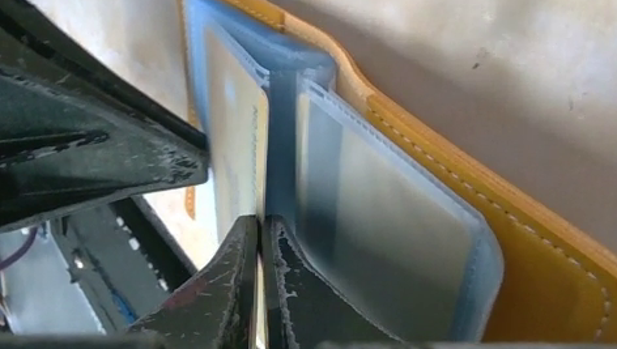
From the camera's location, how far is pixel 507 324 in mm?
112

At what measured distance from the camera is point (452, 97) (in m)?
0.119

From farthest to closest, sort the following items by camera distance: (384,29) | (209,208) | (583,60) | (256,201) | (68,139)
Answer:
(209,208) > (68,139) > (256,201) > (384,29) > (583,60)

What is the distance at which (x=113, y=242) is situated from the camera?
33.5 cm

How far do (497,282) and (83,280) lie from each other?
354mm

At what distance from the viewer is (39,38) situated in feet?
0.546

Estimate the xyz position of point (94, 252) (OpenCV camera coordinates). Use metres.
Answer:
(-0.140, 0.051, 0.364)

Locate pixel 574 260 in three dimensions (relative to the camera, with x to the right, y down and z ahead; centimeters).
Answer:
(4.6, 1.5, 10.0)

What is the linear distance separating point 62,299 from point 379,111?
1.487ft

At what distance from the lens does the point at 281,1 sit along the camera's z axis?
153 mm

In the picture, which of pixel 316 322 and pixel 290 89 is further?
pixel 290 89

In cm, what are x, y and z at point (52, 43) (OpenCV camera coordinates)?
(-7.9, -4.1, 16.9)

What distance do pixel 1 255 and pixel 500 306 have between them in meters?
0.742

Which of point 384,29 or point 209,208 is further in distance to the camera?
point 209,208

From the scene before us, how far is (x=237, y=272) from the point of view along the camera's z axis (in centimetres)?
10.1

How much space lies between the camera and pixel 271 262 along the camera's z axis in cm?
11.0

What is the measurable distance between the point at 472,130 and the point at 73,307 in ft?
1.410

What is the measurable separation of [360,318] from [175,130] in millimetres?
118

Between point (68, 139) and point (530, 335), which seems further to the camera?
point (68, 139)

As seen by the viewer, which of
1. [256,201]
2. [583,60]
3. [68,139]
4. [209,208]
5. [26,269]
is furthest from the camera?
[26,269]

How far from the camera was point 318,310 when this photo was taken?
0.086m

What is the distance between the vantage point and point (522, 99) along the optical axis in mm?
107
